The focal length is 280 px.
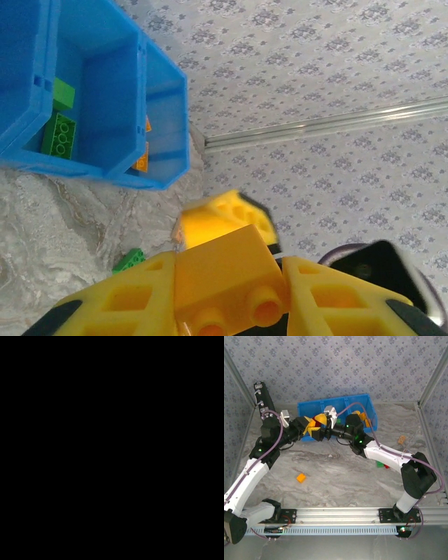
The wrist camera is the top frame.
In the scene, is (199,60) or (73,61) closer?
(73,61)

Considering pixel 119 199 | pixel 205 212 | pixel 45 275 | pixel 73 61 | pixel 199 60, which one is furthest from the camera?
pixel 199 60

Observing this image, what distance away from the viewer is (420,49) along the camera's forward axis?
1.968 feet

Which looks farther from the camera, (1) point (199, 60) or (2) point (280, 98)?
(2) point (280, 98)

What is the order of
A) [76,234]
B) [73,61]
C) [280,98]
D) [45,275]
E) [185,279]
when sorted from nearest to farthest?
[185,279] < [45,275] < [76,234] < [73,61] < [280,98]

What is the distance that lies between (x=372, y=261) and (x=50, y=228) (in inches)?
15.25

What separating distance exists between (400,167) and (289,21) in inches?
19.97

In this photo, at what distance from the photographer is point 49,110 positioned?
0.262m

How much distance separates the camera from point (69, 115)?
1.353 feet

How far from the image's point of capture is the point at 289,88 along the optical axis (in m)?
0.723

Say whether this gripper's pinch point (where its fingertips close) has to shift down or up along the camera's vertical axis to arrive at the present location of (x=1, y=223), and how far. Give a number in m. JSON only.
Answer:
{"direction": "down", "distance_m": 0.029}

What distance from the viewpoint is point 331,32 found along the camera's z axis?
21.77 inches

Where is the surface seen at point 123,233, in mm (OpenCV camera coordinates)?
(-191, 118, 499)

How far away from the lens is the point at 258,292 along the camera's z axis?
0.229 ft

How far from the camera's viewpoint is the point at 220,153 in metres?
0.971

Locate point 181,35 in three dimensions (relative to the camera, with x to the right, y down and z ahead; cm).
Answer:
(-9.3, -27.0, 55.4)

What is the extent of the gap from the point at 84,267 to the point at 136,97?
0.876 feet

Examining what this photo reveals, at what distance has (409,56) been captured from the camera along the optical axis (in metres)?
0.620

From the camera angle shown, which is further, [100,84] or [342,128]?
[342,128]

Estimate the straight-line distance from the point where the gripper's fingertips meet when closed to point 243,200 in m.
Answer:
0.069

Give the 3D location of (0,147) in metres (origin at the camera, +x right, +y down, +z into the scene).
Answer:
(-0.212, -0.020, 0.253)

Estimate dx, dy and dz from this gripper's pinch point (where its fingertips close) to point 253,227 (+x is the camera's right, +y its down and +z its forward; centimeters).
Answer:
(0.8, -1.5, 0.1)

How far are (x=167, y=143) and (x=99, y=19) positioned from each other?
9.34 inches

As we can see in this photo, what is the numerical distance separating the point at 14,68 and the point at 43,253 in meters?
0.231

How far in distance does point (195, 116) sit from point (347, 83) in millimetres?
430

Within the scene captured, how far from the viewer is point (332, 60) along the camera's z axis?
625 mm

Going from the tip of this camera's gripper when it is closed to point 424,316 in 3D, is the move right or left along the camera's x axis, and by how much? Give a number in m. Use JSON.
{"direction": "right", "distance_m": 0.039}
